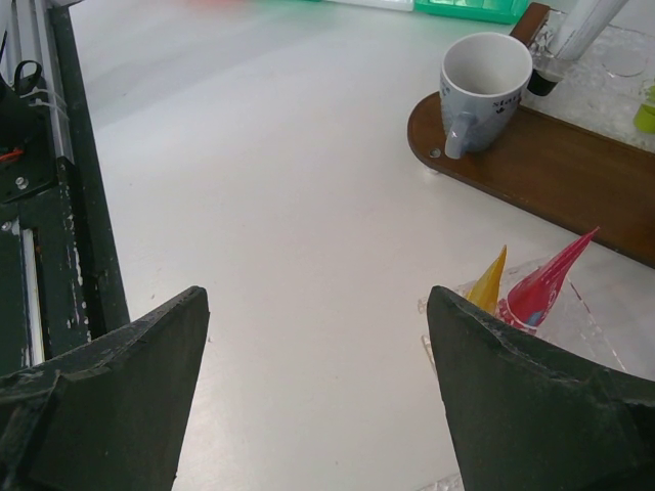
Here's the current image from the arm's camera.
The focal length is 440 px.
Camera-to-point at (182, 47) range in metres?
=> 0.577 m
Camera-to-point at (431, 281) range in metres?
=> 0.393 m
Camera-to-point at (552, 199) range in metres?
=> 0.386 m
